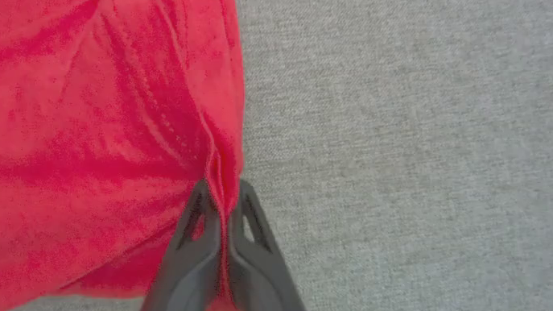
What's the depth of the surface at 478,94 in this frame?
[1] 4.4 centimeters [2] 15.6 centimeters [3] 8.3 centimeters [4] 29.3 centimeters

2

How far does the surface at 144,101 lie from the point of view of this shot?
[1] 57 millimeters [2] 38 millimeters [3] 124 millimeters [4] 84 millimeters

3

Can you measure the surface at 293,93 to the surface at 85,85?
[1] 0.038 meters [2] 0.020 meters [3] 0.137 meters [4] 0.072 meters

4

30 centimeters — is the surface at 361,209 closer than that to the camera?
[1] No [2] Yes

2

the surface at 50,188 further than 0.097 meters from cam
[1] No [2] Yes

2

